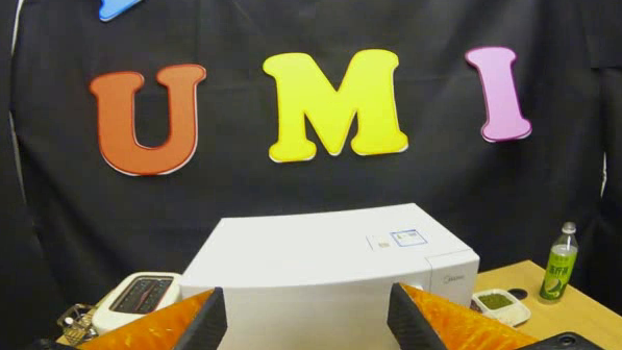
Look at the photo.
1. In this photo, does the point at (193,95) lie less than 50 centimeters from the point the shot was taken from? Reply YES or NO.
NO
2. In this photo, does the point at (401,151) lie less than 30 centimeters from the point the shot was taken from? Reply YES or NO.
NO
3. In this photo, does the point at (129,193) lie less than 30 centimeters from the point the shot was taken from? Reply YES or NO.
NO
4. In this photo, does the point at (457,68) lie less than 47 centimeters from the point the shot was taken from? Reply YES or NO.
NO
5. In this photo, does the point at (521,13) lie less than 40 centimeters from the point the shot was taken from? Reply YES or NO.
NO
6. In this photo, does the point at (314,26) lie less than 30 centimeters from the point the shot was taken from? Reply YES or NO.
NO
